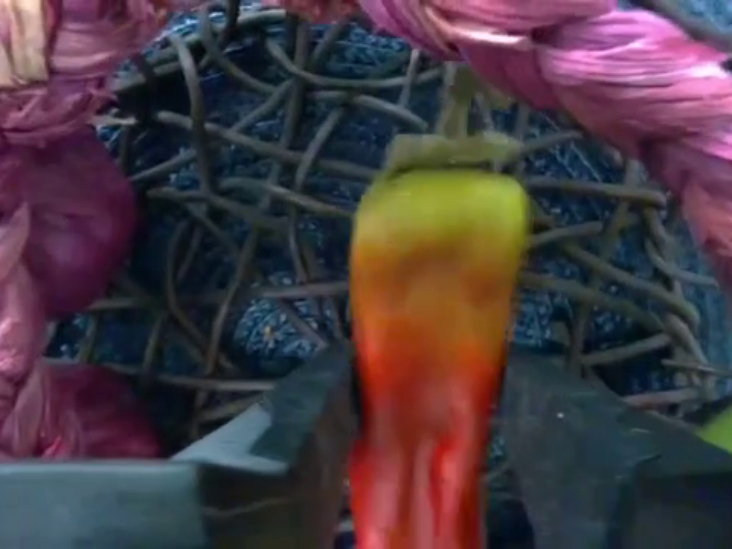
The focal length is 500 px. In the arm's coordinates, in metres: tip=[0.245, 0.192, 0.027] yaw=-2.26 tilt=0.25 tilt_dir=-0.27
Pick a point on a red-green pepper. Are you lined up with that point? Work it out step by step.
Red-green pepper: pixel (432, 327)
Going straight down, the gripper lands at: (434, 364)
Error right in the picture ≈ 0.000 m
Error up in the picture ≈ 0.012 m
Picture right, in the arm's axes = (cos(yaw), sin(yaw)) = (cos(-2.26), sin(-2.26)) = (-0.636, -0.772)
Picture up, in the arm's axes = (-sin(yaw), cos(yaw)) = (0.772, -0.636)
Move = error right * picture right + error up * picture up = 0.000 * (-0.636, -0.772) + 0.012 * (0.772, -0.636) = (0.009, -0.008) m
New position = tip + move = (0.245, 0.192) + (0.009, -0.008) = (0.254, 0.184) m
Length of the move = sqrt(0.009^2 + (-0.008)^2) = 0.012 m
Lined up (within 0.02 m)? 0.012 < 0.02, so yes
